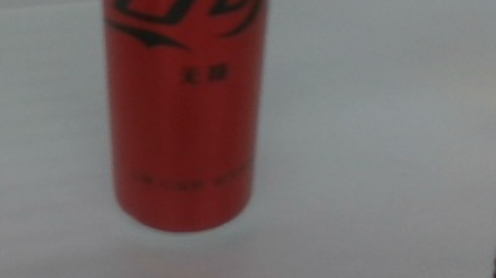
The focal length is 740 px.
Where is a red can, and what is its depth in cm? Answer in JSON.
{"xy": [183, 28], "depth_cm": 22.4}
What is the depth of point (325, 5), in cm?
44.7
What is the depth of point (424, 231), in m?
0.297
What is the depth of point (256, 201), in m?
0.312
